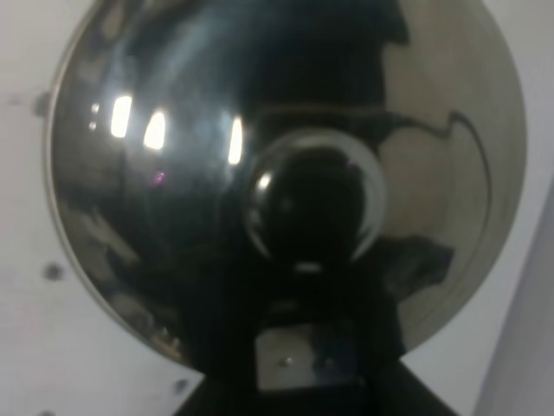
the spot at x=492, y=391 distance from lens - 48.5 cm
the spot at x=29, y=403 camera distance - 28.3 cm
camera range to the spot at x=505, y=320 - 43.6 cm
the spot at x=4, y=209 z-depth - 24.3 cm
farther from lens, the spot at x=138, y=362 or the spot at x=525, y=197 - The spot at x=525, y=197
